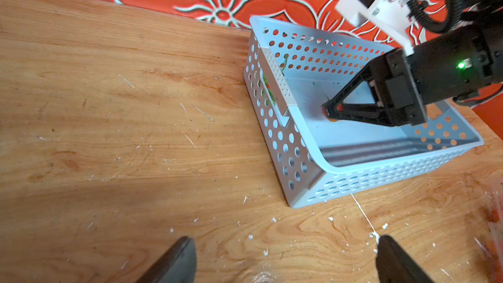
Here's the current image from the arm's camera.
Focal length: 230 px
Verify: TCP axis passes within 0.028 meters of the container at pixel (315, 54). nope
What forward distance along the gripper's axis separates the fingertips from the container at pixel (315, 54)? 29 centimeters
